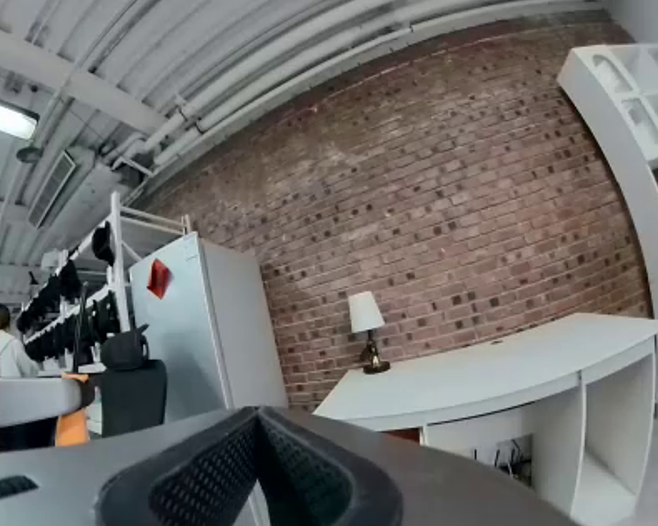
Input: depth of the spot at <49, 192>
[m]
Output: 1.40
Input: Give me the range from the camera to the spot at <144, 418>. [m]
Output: 0.63
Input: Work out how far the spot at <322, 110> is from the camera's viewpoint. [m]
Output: 1.62
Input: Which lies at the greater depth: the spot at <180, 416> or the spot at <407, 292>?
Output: spot at <407, 292>
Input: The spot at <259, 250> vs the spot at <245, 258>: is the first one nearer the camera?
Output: No.
